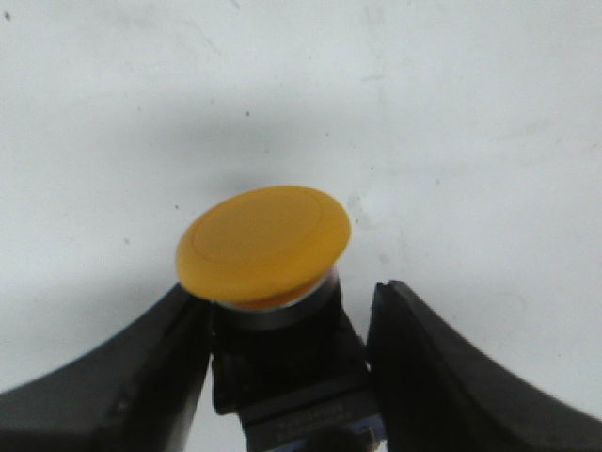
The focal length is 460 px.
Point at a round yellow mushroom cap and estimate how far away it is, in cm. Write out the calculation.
Position in the image: (258, 250)
Endpoints: (177, 261), (349, 233)
Size in pixels = sqrt((349 - 177)^2 + (261 - 233)^2) = 174 px
Real size ≈ 4.0 cm
Depth = focal length * real size / size in pixels = 460 * 4.0 / 174 = 10.6 cm
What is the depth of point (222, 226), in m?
0.112
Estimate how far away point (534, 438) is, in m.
0.060
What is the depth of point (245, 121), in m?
0.180
